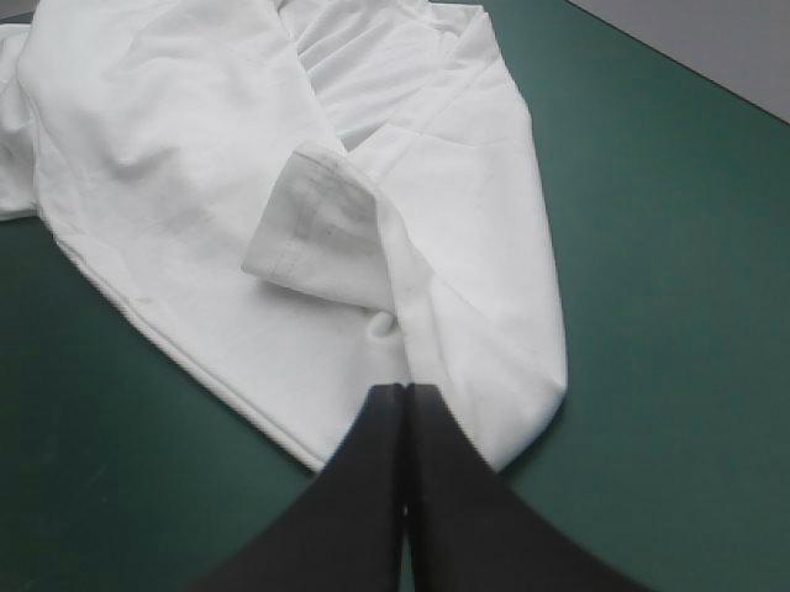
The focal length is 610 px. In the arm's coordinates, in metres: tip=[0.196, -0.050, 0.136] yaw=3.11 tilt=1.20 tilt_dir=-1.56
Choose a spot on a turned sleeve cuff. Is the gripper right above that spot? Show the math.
Turned sleeve cuff: pixel (309, 222)
Where the gripper would land: (424, 573)
Gap right in the picture ≈ -0.042 m
Gap up in the picture ≈ 0.134 m
Picture right, in the arm's axes = (cos(yaw), sin(yaw)) = (cos(3.11), sin(3.11)) = (-1.000, 0.032)
Picture up, in the arm's axes = (-sin(yaw), cos(yaw)) = (-0.032, -1.000)
Move = gap right × picture right + gap up × picture up = -0.042 × (-1.000, 0.032) + 0.134 × (-0.032, -1.000) = (0.038, -0.135) m
Target = tip + move = (0.196, -0.050) + (0.038, -0.135) = (0.234, -0.185) m
Distance to move = √(0.038² + (-0.135)²) = 0.140 m
Lined up (within 0.02 m)? 0.140 ≥ 0.02, so no
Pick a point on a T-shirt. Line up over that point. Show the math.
T-shirt: pixel (248, 159)
Where the gripper would land: (424, 573)
Gap right in the picture ≈ -0.080 m
Gap up in the picture ≈ 0.193 m
Picture right, in the arm's axes = (cos(yaw), sin(yaw)) = (cos(3.11), sin(3.11)) = (-1.000, 0.032)
Picture up, in the arm's axes = (-sin(yaw), cos(yaw)) = (-0.032, -1.000)
Move = gap right × picture right + gap up × picture up = -0.080 × (-1.000, 0.032) + 0.193 × (-0.032, -1.000) = (0.074, -0.196) m
Target = tip + move = (0.196, -0.050) + (0.074, -0.196) = (0.270, -0.246) m
Distance to move = √(0.074² + (-0.196)²) = 0.210 m
Lined up to begin with (within 0.02 m)? 0.210 ≥ 0.02, so no
